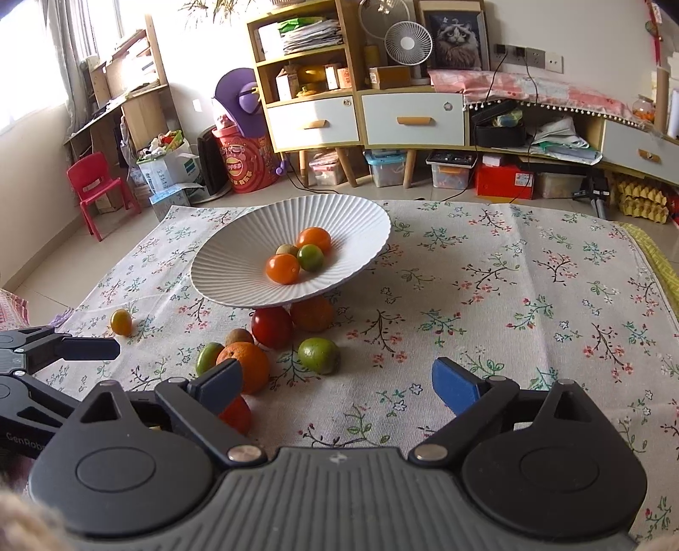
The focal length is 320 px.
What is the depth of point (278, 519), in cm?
3.9
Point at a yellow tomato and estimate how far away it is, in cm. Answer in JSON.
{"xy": [121, 322], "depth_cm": 30.3}
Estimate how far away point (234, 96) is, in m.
1.115
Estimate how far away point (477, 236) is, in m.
0.330
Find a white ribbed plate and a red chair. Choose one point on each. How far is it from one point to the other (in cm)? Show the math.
White ribbed plate: pixel (229, 271), depth ≈ 31.7 cm
Red chair: pixel (100, 191), depth ≈ 143.7 cm
Offset across the image ≈ 142.1 cm
Depth offset = 143.7 - 31.7 = 112.0 cm
Straight-line distance = √(offset across the image² + depth offset²) = √(142.1² + 112.0²) = 180.9 cm
